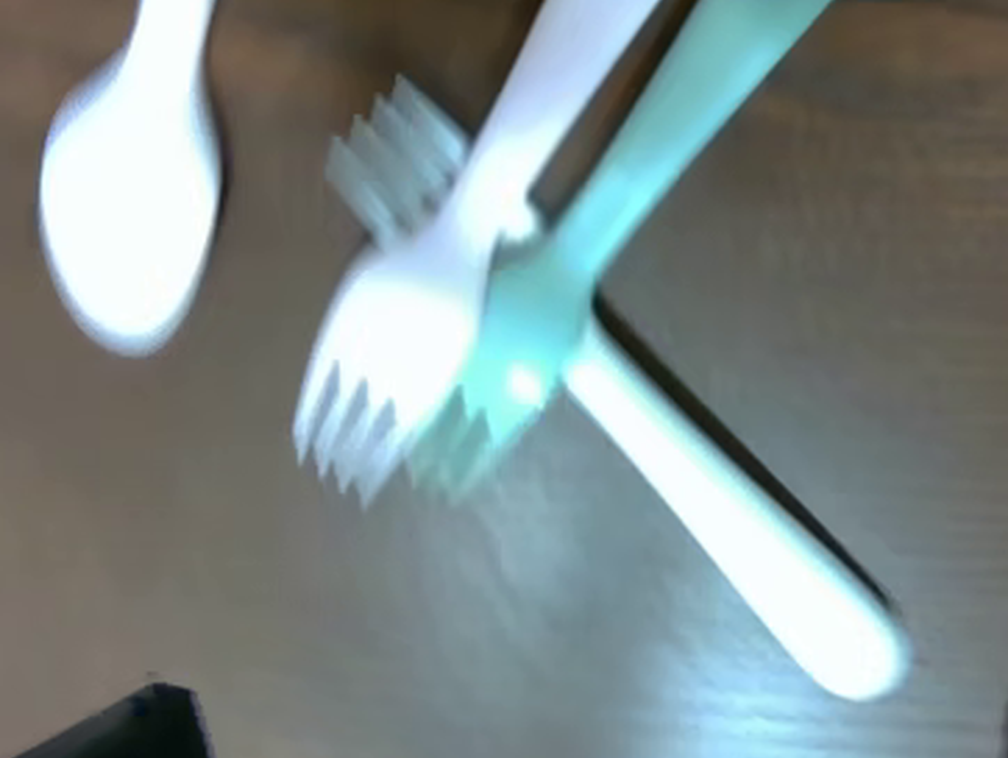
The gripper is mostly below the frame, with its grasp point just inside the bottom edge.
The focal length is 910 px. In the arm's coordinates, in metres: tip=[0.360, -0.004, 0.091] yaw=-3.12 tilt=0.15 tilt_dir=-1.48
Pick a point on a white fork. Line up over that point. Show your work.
White fork: pixel (402, 321)
Where the gripper would land: (597, 432)
Offset right in the picture ≈ -0.035 m
Offset up in the picture ≈ 0.027 m
Picture right, in the arm's axes = (cos(yaw), sin(yaw)) = (cos(-3.12), sin(-3.12)) = (-1.000, -0.022)
Picture up, in the arm's axes = (-sin(yaw), cos(yaw)) = (0.022, -1.000)
Move = offset right × picture right + offset up × picture up = -0.035 × (-1.000, -0.022) + 0.027 × (0.022, -1.000) = (0.036, -0.026) m
New position = tip + move = (0.360, -0.004) + (0.036, -0.026) = (0.396, -0.030) m
Length of the move = √(0.036² + (-0.026)²) = 0.044 m
Lined up before moving (within 0.02 m)? 0.044 ≥ 0.02, so no
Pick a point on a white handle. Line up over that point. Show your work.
White handle: pixel (822, 611)
Where the gripper would land: (597, 432)
Offset right in the picture ≈ 0.051 m
Offset up in the picture ≈ -0.042 m
Picture right, in the arm's axes = (cos(yaw), sin(yaw)) = (cos(-3.12), sin(-3.12)) = (-1.000, -0.022)
Picture up, in the arm's axes = (-sin(yaw), cos(yaw)) = (0.022, -1.000)
Move = offset right × picture right + offset up × picture up = 0.051 × (-1.000, -0.022) + (-0.042) × (0.022, -1.000) = (-0.052, 0.041) m
New position = tip + move = (0.360, -0.004) + (-0.052, 0.041) = (0.308, 0.037) m
Length of the move = √((-0.052)² + 0.041²) = 0.066 m
Lined up before moving (within 0.02 m)? 0.066 ≥ 0.02, so no
